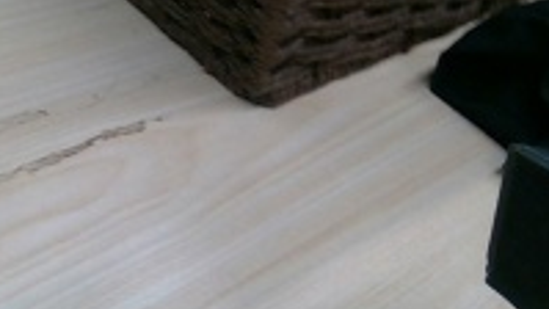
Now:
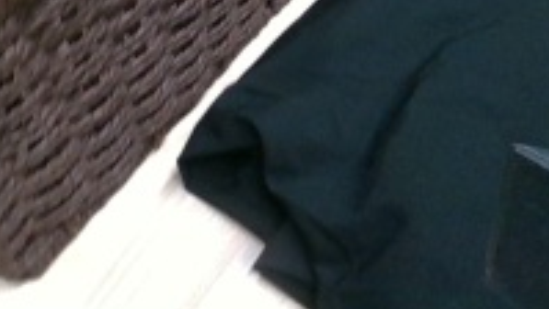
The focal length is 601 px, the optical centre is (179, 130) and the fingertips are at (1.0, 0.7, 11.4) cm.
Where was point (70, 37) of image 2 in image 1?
out of view
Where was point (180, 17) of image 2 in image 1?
out of view
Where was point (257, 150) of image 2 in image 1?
[544, 59]
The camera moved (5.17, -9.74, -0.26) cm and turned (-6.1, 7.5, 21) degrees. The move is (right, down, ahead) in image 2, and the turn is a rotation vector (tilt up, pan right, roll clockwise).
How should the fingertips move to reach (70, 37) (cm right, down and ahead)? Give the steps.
Same point in image 1: out of view, so can't triangulate
Depth ≈ 19.3 cm
Right of the camera = (x - centre x) * depth / focal length = (70 - 179) * 19.3 / 601 = -3.5 cm
Down from the camera = (y - centre y) * depth / focal length = (37 - 130) * 19.3 / 601 = -3.0 cm
From the fingertips = (right, down, depth) - fingertips = (-3.5, -3.0, 19.3) - (1.0, 0.7, 11.4) = (-4.5, -3.7, 7.9) cm
Would the fingertips close on that exact spot? no
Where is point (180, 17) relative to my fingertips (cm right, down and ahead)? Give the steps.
Same point in image 1: out of view, so can't triangulate
Depth ≈ 23.9 cm
Right of the camera = (x - centre x) * depth / focal length = (180 - 179) * 23.9 / 601 = 0.0 cm
Down from the camera = (y - centre y) * depth / focal length = (17 - 130) * 23.9 / 601 = -4.5 cm
From the fingertips = (right, down, depth) - fingertips = (0.0, -4.5, 23.9) - (1.0, 0.7, 11.4) = (-1.0, -5.2, 12.5) cm
Would the fingertips close on that exact spot? no
